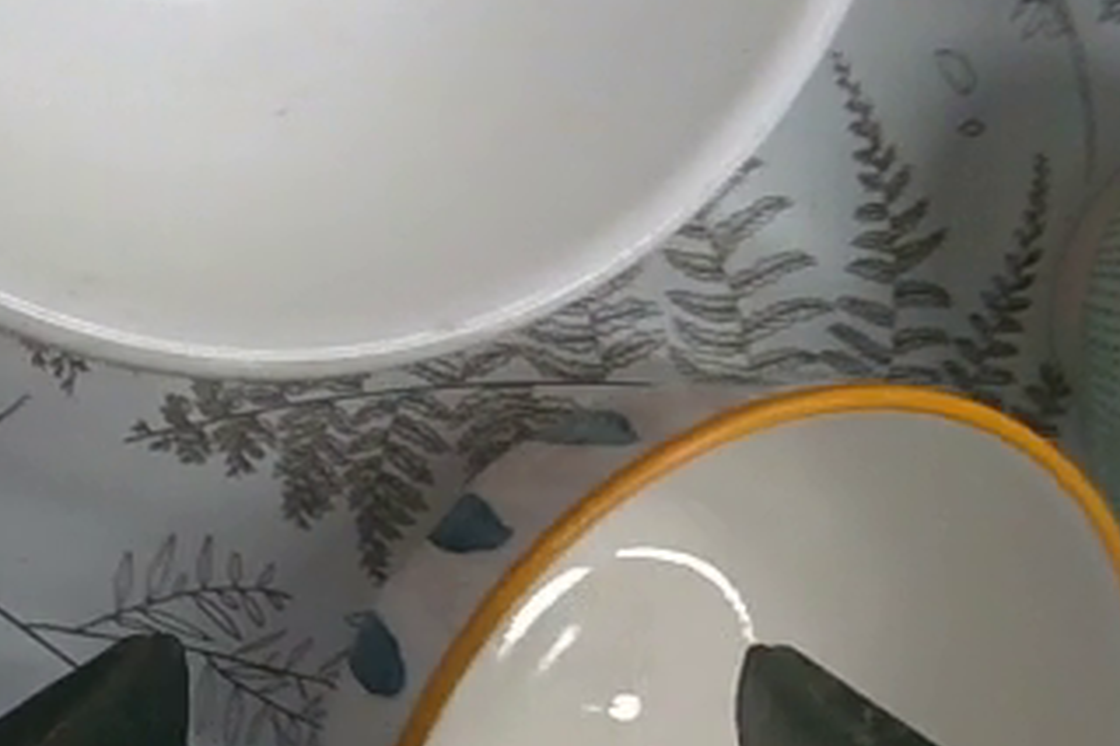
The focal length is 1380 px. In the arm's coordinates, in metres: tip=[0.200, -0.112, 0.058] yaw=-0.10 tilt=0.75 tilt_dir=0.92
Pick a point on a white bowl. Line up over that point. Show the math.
White bowl: pixel (267, 15)
Spot straight below the gripper: (328, 575)
Gap right in the image ≈ -0.012 m
Gap up in the image ≈ 0.069 m
Image right, in the arm's axes = (cos(yaw), sin(yaw)) = (cos(-0.10), sin(-0.10)) = (0.995, -0.100)
Image up, in the arm's axes = (-sin(yaw), cos(yaw)) = (0.100, 0.995)
Move = gap right * image right + gap up * image up = -0.012 * (0.995, -0.100) + 0.069 * (0.100, 0.995) = (-0.005, 0.070) m
Goal = tip + move = (0.200, -0.112) + (-0.005, 0.070) = (0.195, -0.042) m
Distance to move = sqrt((-0.005)^2 + 0.070^2) = 0.070 m
Already lined up (within 0.02 m)? 0.070 >= 0.02, so no
